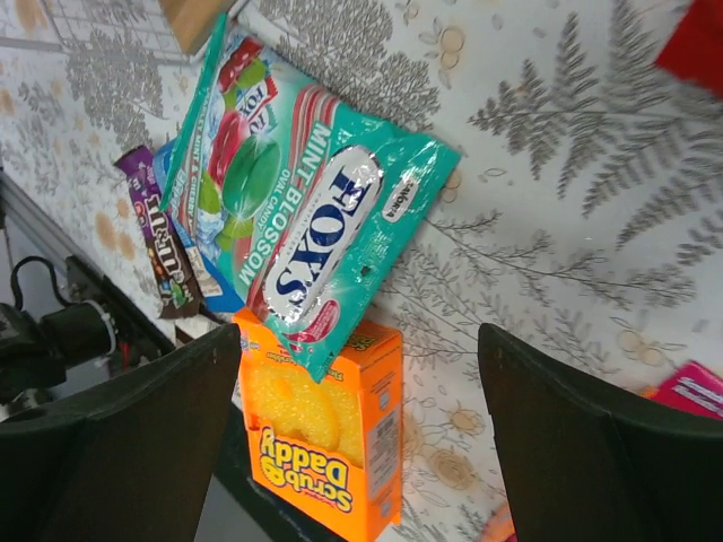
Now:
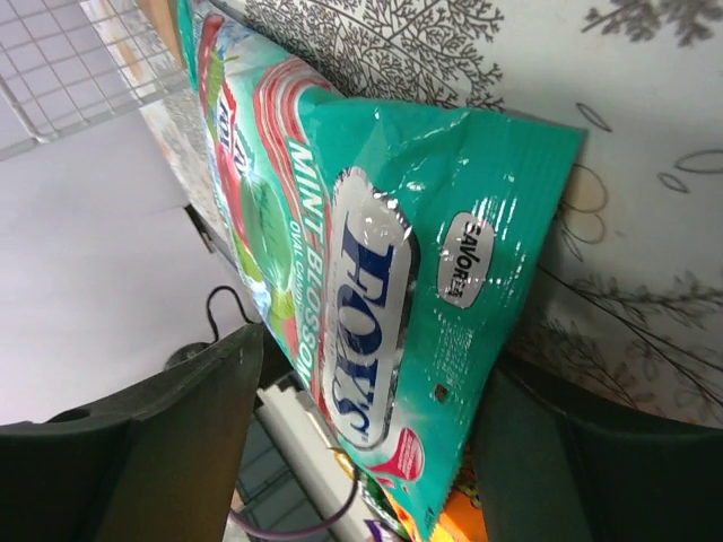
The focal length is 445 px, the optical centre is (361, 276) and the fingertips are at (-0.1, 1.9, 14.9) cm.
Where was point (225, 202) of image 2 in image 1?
[209, 151]
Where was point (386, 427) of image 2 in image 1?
[315, 301]
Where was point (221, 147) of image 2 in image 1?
[237, 114]
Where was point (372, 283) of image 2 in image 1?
[350, 202]
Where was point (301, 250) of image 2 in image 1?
[282, 189]
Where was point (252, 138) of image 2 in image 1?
[282, 115]
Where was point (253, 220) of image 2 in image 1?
[243, 166]
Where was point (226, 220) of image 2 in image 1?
[198, 165]
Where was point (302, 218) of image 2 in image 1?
[295, 168]
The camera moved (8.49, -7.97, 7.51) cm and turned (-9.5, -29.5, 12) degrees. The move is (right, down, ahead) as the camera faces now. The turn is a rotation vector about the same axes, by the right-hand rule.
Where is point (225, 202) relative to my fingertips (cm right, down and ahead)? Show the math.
Same point in image 1: (209, 151)
Lens distortion: small
Without the rotation = (209, 151) rotated by (9.5, 29.5, -12) degrees = (411, 86)
Disparity in x = 411 - 225 = 186 px
Pixels from centre = 411 - 361 = 50 px
Depth = (focal length · move right - pixels from centre · move ahead) / disparity = (445 · 8.49 - 50 · 7.51) / 186 = (3778.05 - 375.5) / 186 = 3402.55 / 186 = 18.3 cm
Right of the camera = (x - centre x) · depth / focal length = (225 - 361) · 18.3 / 445 = -5.6 cm
Down from the camera = (y - centre y) · depth / focal length = (202 - 276) · 18.3 / 445 = -3.0 cm
From the fingertips = (right, down, depth) - fingertips = (-5.6, -3.0, 18.3) - (-0.1, 1.9, 14.9) = (-5.5, -4.9, 3.4) cm
Would the fingertips close on that exact spot? no
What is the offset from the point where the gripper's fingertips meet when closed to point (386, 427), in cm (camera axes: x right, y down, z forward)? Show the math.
Same point in image 1: (315, 301)
Lens distortion: small
Without the rotation = (315, 301) rotated by (9.5, 29.5, -12) degrees = (553, 209)
Disparity in y = 209 - 427 = -218 px
Pixels from centre = 209 - 276 = -67 px
Depth = (focal length · move down - pixels from centre · move ahead) / disparity = (445 · (-7.97) - (-67) · 7.51) / (-218) = (-3546.65 - (-503.17)) / (-218) = -3043.48 / (-218) = 14.0 cm
Right of the camera = (x - centre x) · depth / focal length = (386 - 361) · 14.0 / 445 = 0.8 cm
Down from the camera = (y - centre y) · depth / focal length = (427 - 276) · 14.0 / 445 = 4.8 cm
From the fingertips = (right, down, depth) - fingertips = (0.8, 4.8, 14.0) - (-0.1, 1.9, 14.9) = (0.9, 2.9, -0.9) cm
Would the fingertips close on that exact spot? maybe
